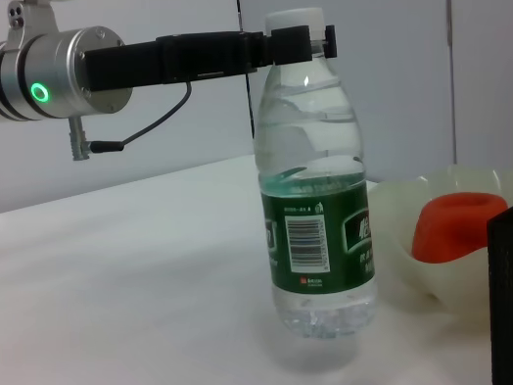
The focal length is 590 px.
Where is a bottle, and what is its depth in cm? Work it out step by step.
Position in the image: (307, 139)
Endpoints: (291, 10), (330, 337)
Apparent size = √((330 − 291)² + (337 − 10)²) = 329 px
Actual size ≈ 17.9 cm
Distance = focal length × actual size / apparent size = 590 × 17.9 / 329 = 32.1 cm
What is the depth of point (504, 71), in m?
0.555
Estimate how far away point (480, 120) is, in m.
0.591
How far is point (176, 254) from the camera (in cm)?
58.1
